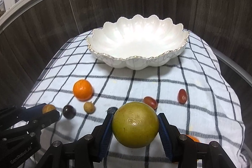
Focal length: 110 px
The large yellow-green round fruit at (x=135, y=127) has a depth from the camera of 8.7 cm.
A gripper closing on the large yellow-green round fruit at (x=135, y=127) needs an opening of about 4.2 cm.
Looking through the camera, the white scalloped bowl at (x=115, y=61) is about 21.7 cm away.
